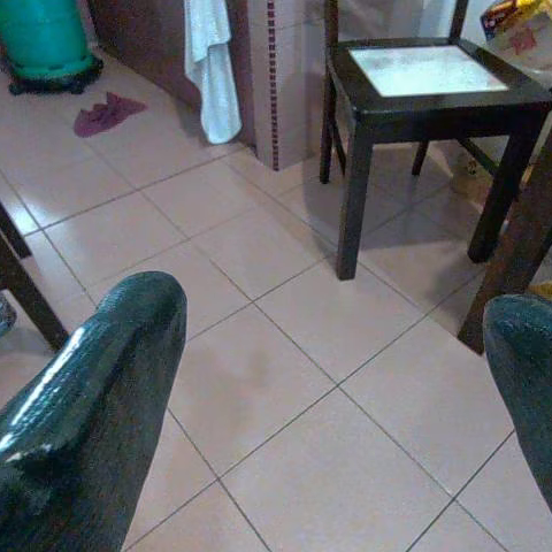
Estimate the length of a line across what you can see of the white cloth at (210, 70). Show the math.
Physical size ≈ 12.7 cm
Endpoints: (186, 73), (231, 68)
Apparent size = √((231 − 186)² + (73 − 68)²) = 45 px
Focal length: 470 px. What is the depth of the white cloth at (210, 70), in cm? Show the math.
Depth = focal length × physical size / apparent size = 470 × 12.7 / 45 = 132.6 cm
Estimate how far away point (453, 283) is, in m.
1.098
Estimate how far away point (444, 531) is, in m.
0.736
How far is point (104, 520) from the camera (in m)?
0.067
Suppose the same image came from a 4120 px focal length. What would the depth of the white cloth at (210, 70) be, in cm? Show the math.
Depth = focal length × physical size / apparent size = 4120 × 12.7 / 45 = 1162.8 cm
